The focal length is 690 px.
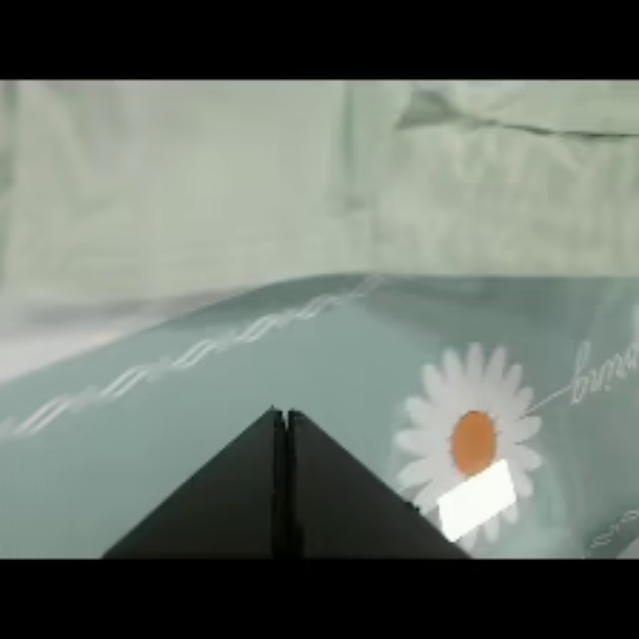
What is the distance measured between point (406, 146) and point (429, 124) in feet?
0.078

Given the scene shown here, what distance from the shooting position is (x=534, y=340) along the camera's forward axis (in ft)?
1.464

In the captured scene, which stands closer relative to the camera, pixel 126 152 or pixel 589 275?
pixel 126 152

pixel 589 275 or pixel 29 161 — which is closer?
pixel 29 161

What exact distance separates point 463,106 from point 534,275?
0.387 feet

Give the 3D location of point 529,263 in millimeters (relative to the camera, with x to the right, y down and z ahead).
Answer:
(150, -44, 444)

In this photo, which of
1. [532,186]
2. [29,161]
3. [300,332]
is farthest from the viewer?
[532,186]

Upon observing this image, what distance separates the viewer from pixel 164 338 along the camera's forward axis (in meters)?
0.310

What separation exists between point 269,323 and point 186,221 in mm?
64

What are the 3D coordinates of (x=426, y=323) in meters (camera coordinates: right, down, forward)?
(0.074, -0.004, 0.396)

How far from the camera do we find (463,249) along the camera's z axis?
412 millimetres

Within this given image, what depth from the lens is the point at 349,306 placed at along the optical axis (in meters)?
0.366

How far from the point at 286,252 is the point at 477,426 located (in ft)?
0.548

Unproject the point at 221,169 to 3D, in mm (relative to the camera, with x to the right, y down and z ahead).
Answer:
(-36, -77, 326)

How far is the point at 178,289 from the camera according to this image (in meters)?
0.314

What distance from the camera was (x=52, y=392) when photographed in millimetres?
284

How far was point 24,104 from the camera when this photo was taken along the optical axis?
27.8cm

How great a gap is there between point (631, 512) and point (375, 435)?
0.821ft

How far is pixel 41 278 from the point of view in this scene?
0.282 m

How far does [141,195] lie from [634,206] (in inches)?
14.96

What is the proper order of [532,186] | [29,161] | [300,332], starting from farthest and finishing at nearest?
1. [532,186]
2. [300,332]
3. [29,161]

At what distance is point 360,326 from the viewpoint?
0.370 metres
